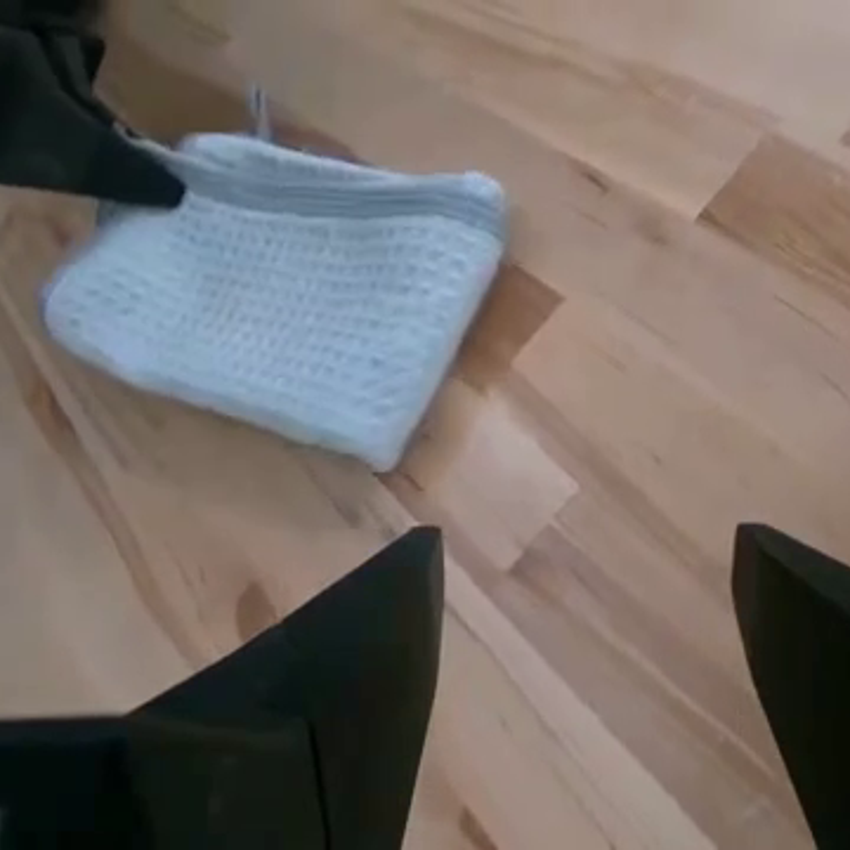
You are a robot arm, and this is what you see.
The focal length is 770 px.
So how far away from us is the towel near (270, 303) in this picture in cm? Round it. Don't use digits. twenty-nine centimetres
Tell me if the towel near (270, 303) would slide into a 20 centimetres opening without touching the sides. yes
